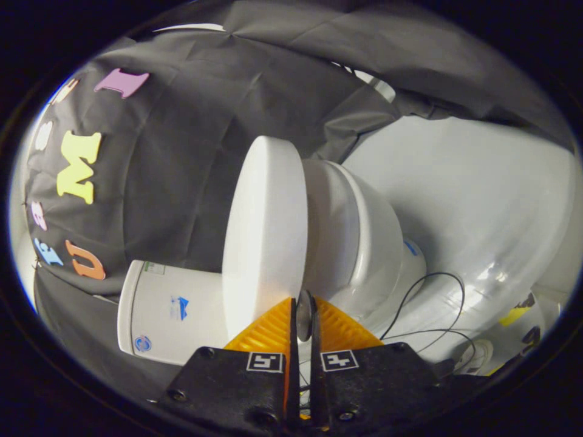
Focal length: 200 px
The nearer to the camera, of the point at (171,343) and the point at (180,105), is the point at (171,343).
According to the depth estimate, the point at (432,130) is 0.510 m from the camera.
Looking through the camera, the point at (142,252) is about 0.864 m away.
